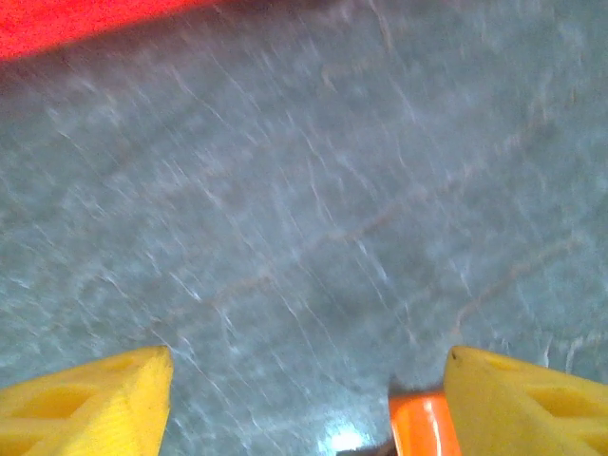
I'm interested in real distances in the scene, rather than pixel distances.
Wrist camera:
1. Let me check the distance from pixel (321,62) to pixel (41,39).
Approximately 0.119 meters.
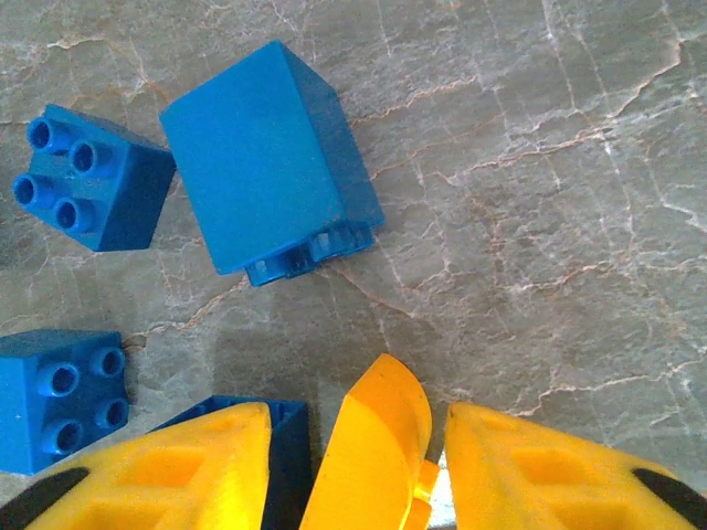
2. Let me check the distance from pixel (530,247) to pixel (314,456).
Approximately 0.082 meters.
